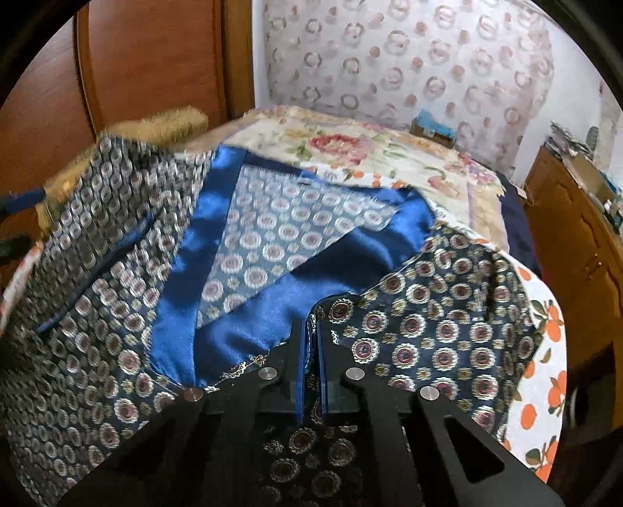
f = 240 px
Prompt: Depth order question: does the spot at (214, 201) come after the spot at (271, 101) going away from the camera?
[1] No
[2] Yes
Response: [1]

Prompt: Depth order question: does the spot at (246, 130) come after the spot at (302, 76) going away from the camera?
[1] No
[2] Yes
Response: [1]

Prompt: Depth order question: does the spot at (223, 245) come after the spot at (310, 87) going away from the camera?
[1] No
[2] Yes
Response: [1]

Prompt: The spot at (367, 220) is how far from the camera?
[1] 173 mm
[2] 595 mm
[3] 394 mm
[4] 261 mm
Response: [1]

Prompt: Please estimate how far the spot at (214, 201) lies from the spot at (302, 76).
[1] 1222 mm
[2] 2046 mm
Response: [2]

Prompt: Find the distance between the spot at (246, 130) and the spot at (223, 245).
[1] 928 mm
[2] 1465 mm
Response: [1]

